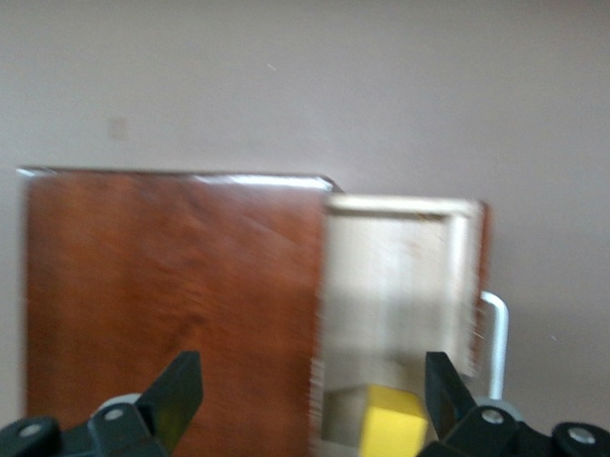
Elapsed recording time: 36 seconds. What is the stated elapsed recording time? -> 36 seconds.
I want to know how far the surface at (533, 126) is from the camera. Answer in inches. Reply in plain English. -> In this image, the depth of the surface at (533, 126) is roughly 17.9 inches.
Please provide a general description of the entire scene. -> A reddish-brown wooden piece of furniture stands before a plain greyish wall, with a pale-interiored section extending to its right and ending in a light-coloured handle. A yellow block is visible near the bottom, and the black fingers of a gripper appear at the lower left and lower right. The image is somewhat blurred.
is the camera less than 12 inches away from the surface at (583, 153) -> nope
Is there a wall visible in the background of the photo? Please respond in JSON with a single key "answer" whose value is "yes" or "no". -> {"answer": "yes"}
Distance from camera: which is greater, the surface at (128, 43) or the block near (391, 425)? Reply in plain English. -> In this photo, of the surface at (128, 43) and the block near (391, 425), the more distant one is the surface at (128, 43).
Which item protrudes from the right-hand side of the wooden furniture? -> A pale, curved handle.
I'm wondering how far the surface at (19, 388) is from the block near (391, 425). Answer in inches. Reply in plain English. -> Going straight from the block near (391, 425) to the surface at (19, 388) covers 22.9 inches.
